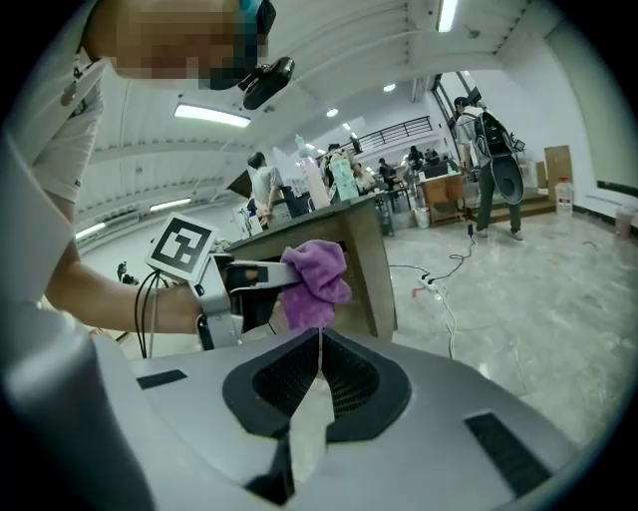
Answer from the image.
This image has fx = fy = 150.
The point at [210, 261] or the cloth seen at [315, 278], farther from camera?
Given the point at [210, 261] and the cloth seen at [315, 278], the farther one from the lens is the cloth seen at [315, 278].
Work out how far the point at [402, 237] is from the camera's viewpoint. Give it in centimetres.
The point at [402, 237] sits 221.8cm from the camera.
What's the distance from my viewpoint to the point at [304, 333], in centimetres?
From the viewpoint of this photo, the point at [304, 333] is 9.6cm away.
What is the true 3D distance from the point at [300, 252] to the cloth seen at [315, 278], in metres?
The straight-line distance between the point at [300, 252] and the cloth seen at [315, 278] is 0.040m.
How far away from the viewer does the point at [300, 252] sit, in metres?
From the lens, the point at [300, 252] is about 0.198m away.
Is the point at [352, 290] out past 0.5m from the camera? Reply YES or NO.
NO
